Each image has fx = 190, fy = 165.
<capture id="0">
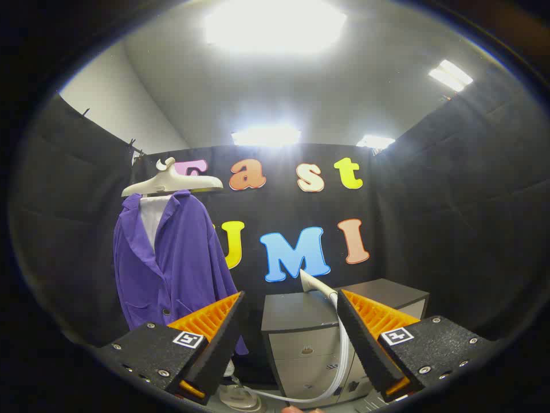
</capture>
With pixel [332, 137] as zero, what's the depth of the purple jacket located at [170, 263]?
-281.3 cm

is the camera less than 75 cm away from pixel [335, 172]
No

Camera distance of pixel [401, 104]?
203.0 cm

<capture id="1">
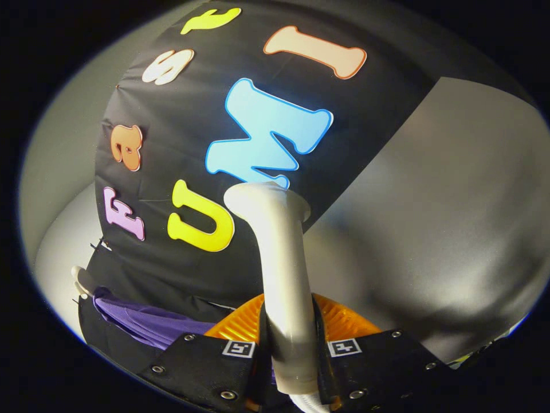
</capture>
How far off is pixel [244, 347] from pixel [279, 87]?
56.9 cm

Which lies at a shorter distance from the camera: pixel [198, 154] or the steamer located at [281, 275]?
The steamer located at [281, 275]

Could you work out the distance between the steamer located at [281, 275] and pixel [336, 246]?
16.8 cm

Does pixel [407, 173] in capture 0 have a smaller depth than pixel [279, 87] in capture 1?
No

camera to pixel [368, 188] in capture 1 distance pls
24.1 cm

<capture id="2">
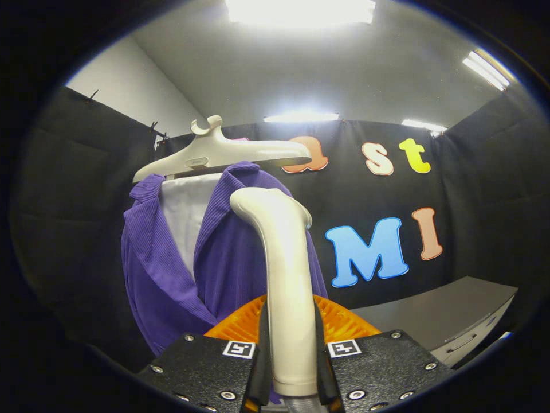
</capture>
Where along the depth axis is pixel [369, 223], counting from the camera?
74.9 cm

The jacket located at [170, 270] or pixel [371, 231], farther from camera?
Pixel [371, 231]

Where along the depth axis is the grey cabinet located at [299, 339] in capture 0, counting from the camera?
36.2 cm

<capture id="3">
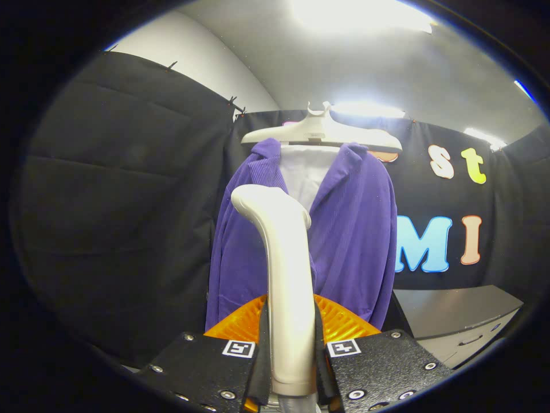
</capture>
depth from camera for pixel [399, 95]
179.7 cm

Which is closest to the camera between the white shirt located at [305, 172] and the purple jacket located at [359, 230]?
The purple jacket

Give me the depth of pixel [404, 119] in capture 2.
239.4 cm

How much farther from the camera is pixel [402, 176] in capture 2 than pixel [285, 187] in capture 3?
45.0 cm

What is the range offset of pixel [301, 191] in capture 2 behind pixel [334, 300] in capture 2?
18.2 cm

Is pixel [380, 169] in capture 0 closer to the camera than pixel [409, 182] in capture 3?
No

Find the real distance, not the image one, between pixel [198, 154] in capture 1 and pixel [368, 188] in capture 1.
53.3 cm

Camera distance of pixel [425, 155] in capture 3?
74.8 cm

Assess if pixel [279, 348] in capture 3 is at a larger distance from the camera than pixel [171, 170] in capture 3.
No

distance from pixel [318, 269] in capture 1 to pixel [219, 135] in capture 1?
49.9 cm

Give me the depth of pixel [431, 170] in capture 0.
70.4 cm

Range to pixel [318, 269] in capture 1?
27.1 cm

